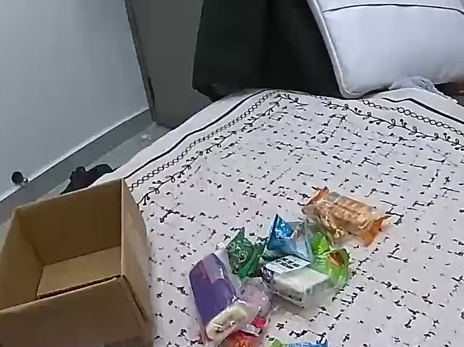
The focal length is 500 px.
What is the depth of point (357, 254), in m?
0.539
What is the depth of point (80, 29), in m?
1.621
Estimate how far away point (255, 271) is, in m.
0.505
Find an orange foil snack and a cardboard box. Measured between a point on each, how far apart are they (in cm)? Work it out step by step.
Orange foil snack: at (341, 215), depth ≈ 56.9 cm
Cardboard box: at (58, 242), depth ≈ 62.6 cm
Offset across the image ≈ 35.5 cm
Depth offset = 62.6 - 56.9 = 5.7 cm
Straight-line distance = √(offset across the image² + depth offset²) = √(35.5² + 5.7²) = 36.0 cm
